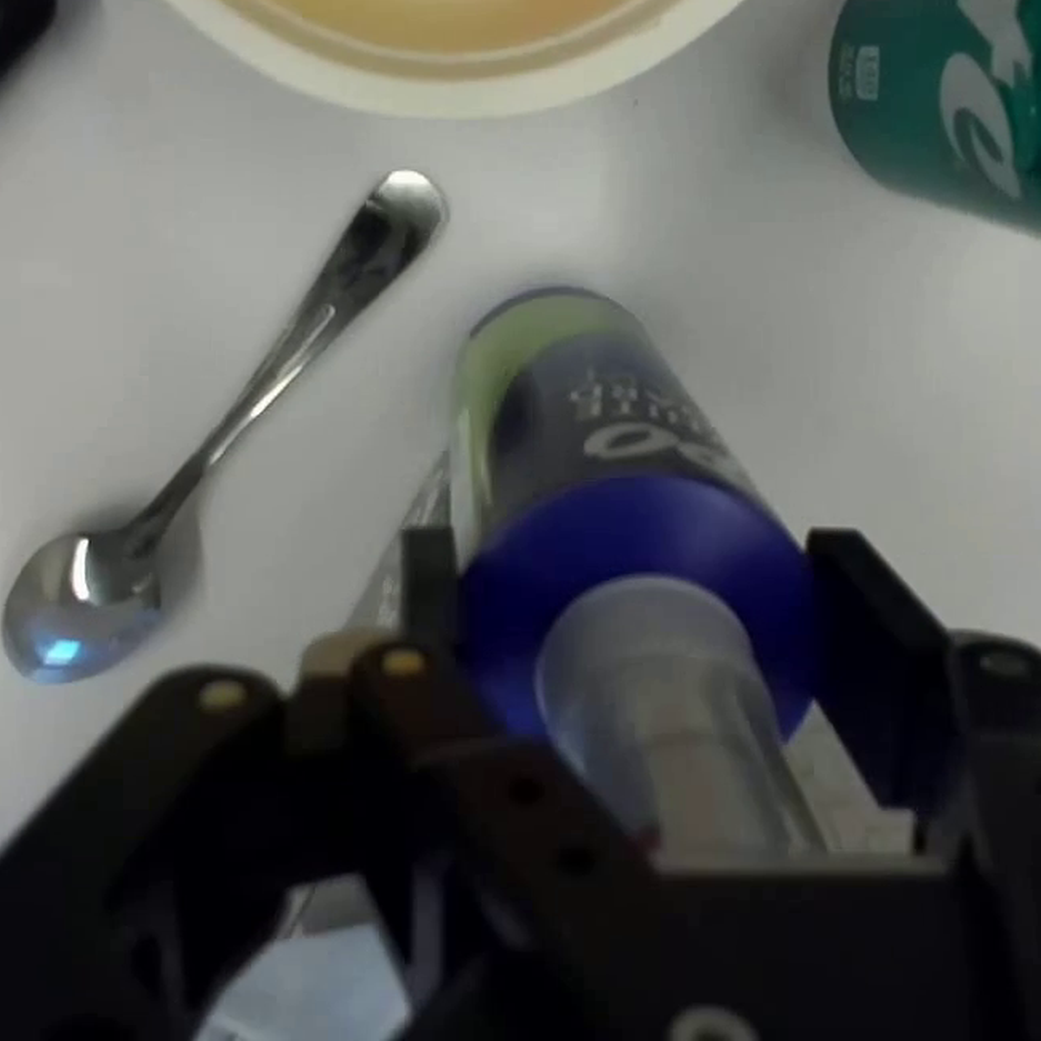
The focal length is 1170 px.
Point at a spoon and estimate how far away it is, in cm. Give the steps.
Location: (80, 622)
Edges: (21, 670), (445, 215)
Size in the image = sqrt((445 - 21)^2 + (670 - 215)^2) = 622 px
True size: about 16.8 cm
Distance from the camera = focal length * true size / size in the image = 1170 * 16.8 / 622 = 31.6 cm
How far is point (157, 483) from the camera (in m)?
0.316
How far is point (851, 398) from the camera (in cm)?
30.2
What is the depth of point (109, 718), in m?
0.342
